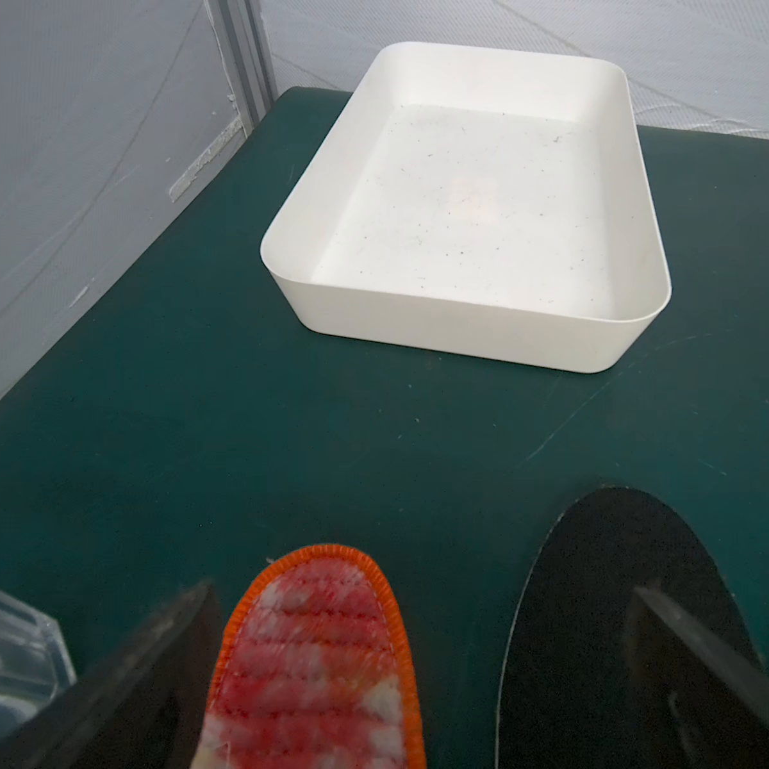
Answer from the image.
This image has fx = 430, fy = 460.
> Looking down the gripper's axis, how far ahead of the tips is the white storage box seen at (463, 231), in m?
0.221 m
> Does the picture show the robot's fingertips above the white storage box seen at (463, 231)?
no
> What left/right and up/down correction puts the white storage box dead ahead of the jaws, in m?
right 0.024 m and up 0.040 m
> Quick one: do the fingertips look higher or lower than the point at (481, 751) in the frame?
higher
